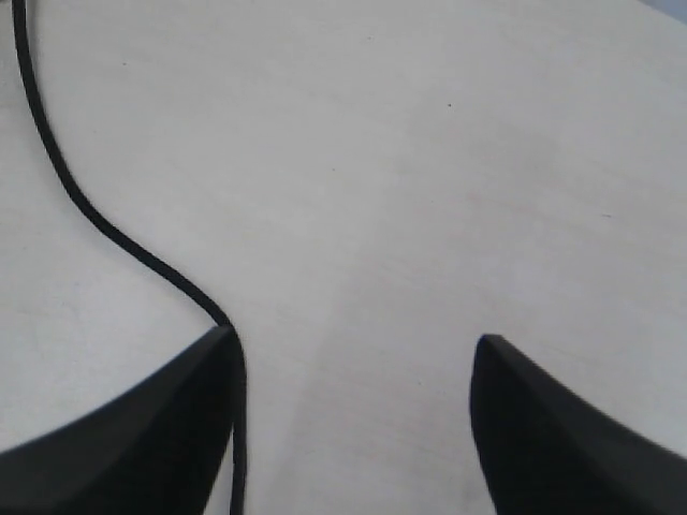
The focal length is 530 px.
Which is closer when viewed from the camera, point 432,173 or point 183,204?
point 183,204

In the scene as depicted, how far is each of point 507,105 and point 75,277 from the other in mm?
284

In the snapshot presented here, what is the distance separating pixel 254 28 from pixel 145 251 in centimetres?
15.5

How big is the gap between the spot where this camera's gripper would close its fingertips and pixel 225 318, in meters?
0.182

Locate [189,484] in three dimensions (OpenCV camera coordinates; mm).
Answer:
(-26, 42, 91)

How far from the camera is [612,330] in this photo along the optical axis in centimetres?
33.4

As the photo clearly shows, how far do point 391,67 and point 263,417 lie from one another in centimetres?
22.9

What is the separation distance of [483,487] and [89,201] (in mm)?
269

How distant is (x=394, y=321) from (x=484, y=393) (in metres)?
0.198

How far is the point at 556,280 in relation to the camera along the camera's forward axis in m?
0.334

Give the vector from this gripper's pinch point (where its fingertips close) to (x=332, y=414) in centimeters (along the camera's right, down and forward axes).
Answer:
(-0.7, 6.4, 17.0)

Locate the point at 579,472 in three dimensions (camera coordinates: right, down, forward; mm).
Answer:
(31, 31, 71)

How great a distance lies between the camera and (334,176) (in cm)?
32.1

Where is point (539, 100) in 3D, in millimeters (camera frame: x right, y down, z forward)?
(134, -93, 362)

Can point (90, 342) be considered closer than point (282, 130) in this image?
Yes

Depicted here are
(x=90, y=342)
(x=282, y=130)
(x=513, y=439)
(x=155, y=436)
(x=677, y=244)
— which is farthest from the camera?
(x=677, y=244)

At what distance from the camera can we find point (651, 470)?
67 mm

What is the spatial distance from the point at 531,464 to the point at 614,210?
0.310 m

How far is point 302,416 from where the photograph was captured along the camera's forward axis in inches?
11.29

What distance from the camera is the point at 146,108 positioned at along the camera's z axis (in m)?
0.309

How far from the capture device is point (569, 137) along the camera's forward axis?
1.180 feet

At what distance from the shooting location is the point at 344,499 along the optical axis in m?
0.282

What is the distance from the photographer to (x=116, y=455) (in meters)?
0.067

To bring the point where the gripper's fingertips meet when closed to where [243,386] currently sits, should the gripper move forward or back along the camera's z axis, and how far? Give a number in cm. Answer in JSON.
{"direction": "forward", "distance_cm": 16.4}

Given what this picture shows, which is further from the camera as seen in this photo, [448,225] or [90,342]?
[448,225]

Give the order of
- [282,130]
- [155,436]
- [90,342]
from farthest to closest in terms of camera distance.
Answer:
[282,130]
[90,342]
[155,436]

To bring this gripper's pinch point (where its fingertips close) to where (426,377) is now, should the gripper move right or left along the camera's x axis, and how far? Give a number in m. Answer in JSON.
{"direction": "right", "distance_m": 0.047}
